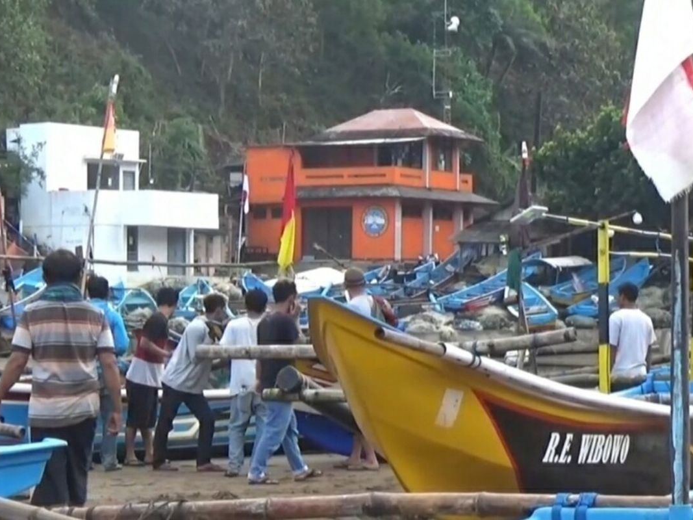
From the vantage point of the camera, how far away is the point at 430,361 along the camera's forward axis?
317 inches

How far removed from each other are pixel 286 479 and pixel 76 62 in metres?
49.0

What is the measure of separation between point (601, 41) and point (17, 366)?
58.3 metres

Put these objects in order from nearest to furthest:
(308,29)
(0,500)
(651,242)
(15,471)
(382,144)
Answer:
(0,500)
(15,471)
(651,242)
(382,144)
(308,29)

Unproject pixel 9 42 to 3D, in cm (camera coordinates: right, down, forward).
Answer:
(-1032, -665, 4093)

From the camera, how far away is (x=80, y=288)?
835 centimetres

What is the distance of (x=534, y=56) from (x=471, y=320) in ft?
116

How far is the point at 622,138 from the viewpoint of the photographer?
42380 millimetres

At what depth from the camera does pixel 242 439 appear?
11809 mm

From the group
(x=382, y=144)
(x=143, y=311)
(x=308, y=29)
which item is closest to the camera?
(x=143, y=311)

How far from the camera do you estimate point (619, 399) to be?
8.44 metres

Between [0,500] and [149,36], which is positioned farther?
[149,36]

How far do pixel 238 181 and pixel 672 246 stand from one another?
1888 inches

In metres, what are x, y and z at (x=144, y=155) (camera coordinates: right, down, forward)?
(-7.68, -3.96, 50.81)

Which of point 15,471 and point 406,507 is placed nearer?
point 406,507

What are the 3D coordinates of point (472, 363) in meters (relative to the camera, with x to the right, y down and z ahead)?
(0.75, 0.61, 7.96)

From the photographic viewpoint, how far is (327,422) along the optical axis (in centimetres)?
1254

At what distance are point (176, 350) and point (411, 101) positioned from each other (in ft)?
170

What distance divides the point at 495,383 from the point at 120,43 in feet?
188

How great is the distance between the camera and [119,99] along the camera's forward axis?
5471 centimetres

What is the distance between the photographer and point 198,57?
6288cm

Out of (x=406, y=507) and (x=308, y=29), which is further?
(x=308, y=29)

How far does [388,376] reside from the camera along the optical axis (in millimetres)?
8150
